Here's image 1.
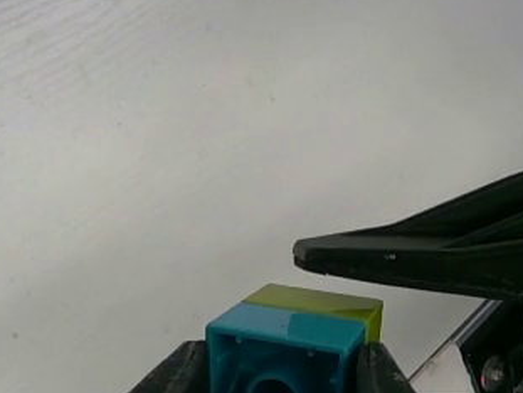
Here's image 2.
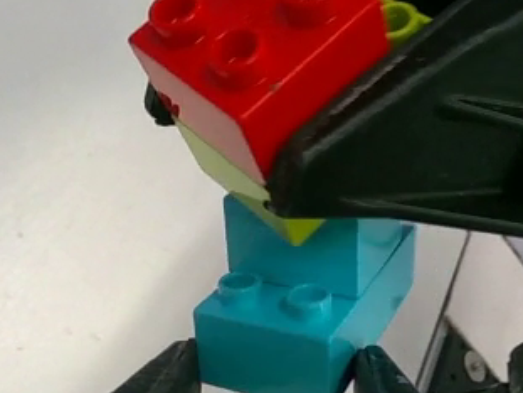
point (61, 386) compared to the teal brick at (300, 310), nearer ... teal brick at (300, 310)
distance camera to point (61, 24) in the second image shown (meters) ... 0.448
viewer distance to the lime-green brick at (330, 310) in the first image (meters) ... 0.155
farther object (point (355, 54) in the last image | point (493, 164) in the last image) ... point (493, 164) in the last image
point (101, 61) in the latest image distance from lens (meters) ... 0.455
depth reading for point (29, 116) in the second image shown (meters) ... 0.396
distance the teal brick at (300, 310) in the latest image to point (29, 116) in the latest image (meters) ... 0.308
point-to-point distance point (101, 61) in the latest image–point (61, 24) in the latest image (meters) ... 0.033
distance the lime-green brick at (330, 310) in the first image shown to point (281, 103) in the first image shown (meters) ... 0.235
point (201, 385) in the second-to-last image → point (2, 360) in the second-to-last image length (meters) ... 0.202
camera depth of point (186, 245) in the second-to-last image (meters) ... 0.348
